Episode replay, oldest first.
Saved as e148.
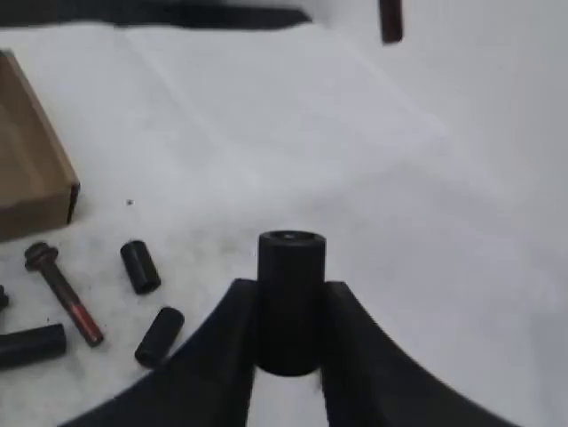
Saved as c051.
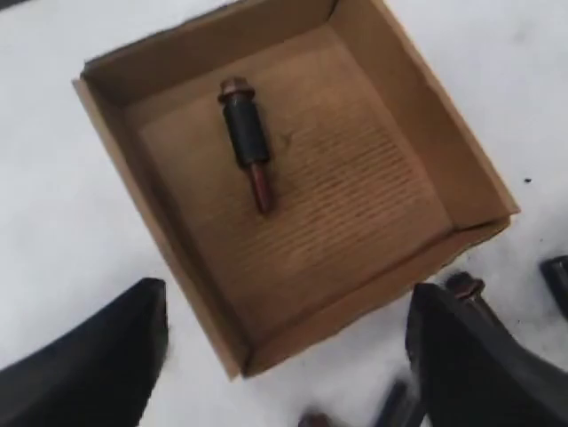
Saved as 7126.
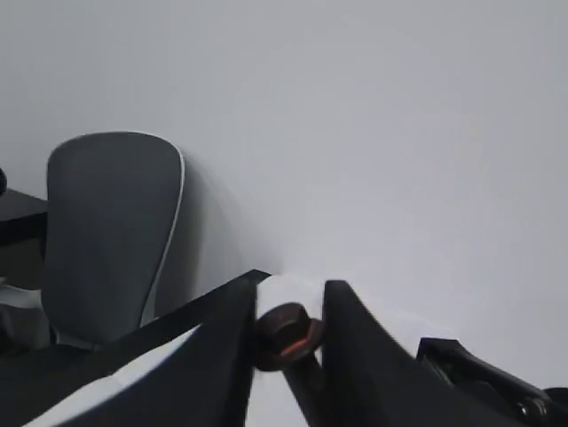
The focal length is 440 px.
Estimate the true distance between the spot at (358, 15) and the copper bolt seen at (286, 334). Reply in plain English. 0.645 m or so.
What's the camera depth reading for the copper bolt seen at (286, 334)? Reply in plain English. 0.106 m or so.
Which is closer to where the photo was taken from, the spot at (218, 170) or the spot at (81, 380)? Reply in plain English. The spot at (81, 380) is the nearer one.
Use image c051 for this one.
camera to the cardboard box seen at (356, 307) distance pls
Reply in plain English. It's roughly 0.204 m from the lens.
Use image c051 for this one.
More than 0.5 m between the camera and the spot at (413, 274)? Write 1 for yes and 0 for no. 0
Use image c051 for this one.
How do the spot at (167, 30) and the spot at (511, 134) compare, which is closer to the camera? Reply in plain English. The spot at (167, 30) is closer.
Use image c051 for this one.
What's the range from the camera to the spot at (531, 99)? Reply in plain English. 0.272 m from the camera.
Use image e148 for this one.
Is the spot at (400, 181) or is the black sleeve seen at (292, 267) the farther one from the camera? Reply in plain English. Looks like the spot at (400, 181).
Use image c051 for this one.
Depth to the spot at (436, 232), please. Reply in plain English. About 0.243 m from the camera.
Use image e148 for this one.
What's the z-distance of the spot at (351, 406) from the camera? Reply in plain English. It's about 0.076 m away.
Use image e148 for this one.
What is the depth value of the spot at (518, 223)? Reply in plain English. The depth is 0.571 m.
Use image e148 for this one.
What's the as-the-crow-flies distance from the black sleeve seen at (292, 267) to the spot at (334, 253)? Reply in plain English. Approximately 0.302 m.
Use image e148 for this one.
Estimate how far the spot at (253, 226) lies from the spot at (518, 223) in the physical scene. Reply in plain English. Estimated: 0.378 m.
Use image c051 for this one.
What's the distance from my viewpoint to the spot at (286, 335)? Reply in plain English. The spot at (286, 335) sits about 0.212 m away.
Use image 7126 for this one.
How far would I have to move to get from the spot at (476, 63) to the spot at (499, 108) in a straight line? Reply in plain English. 0.067 m or so.
